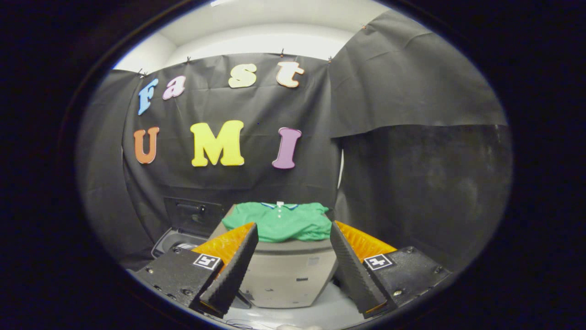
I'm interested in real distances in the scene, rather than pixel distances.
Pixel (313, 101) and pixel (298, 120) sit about 191mm from each other.
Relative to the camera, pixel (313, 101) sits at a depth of 903mm.
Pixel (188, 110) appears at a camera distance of 706mm.
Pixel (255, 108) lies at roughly 828mm from the camera.
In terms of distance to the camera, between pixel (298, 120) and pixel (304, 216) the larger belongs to pixel (298, 120).
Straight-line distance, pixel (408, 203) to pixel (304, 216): 393mm.
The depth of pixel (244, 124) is 833mm.
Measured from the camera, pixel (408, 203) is 415mm away.
